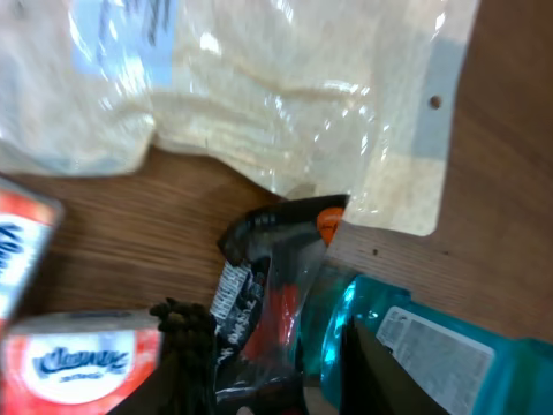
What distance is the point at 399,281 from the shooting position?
0.822 feet

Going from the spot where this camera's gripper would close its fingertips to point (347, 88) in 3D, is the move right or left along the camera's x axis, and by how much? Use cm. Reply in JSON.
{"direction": "right", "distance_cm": 3.4}

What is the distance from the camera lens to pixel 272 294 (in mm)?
168

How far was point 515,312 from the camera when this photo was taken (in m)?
0.320

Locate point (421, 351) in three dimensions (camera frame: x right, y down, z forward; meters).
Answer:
(0.066, 0.065, 0.167)

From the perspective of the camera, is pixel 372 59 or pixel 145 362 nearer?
pixel 145 362

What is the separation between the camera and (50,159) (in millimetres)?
142

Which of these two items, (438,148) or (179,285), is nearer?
(179,285)

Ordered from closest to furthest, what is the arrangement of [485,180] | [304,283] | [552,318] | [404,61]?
1. [304,283]
2. [404,61]
3. [485,180]
4. [552,318]

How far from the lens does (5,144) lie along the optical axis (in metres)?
0.140

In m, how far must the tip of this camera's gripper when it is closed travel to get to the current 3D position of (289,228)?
0.077

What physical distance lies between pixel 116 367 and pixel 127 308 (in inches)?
1.33

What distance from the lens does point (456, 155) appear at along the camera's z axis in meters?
0.267

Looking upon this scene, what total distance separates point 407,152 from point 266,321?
0.119 metres

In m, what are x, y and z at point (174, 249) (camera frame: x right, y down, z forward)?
(-0.049, 0.020, 0.180)

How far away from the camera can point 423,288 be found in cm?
26.2

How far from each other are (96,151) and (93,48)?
0.119 ft

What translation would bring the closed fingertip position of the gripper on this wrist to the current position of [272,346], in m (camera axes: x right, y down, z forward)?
(-0.003, 0.029, 0.075)

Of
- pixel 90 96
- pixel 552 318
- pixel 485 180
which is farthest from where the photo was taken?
pixel 552 318

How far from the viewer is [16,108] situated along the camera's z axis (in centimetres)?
13.4

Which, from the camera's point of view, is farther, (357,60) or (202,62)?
(357,60)

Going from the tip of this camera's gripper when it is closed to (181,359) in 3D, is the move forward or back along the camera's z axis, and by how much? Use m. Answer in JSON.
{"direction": "back", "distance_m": 0.023}

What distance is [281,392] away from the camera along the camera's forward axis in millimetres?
195

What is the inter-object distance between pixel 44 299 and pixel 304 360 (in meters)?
0.139

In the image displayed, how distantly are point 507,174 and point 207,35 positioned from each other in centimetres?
26.5

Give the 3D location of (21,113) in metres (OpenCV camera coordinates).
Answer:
(-0.091, -0.034, 0.134)

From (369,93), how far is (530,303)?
27.1 centimetres
